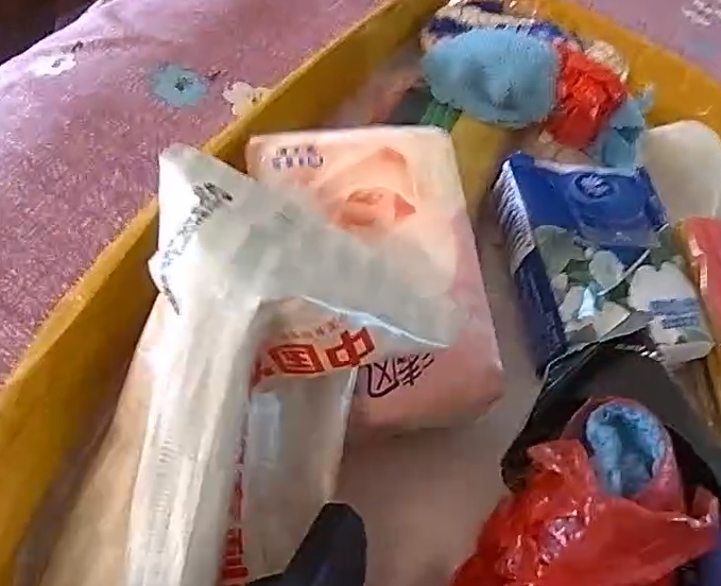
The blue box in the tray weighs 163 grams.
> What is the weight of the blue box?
The blue box weighs 163 grams.
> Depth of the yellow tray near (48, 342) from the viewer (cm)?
11.4cm
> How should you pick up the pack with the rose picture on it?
Grip it gently by its sides so the soft pack isn't crushed.
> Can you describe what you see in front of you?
I see a yellow tray resting on a pink fabric surface. Inside are a pale pink pack, a blue box with a white and green picture, a translucent white wrapper with red lettering, and some bundles in red plastic and blue fabric.
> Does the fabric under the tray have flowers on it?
Yes, it does.
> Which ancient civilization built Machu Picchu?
Machu Picchu was built by the Inca.
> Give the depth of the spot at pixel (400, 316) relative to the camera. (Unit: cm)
11.8cm
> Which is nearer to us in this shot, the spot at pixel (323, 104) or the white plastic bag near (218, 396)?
the white plastic bag near (218, 396)
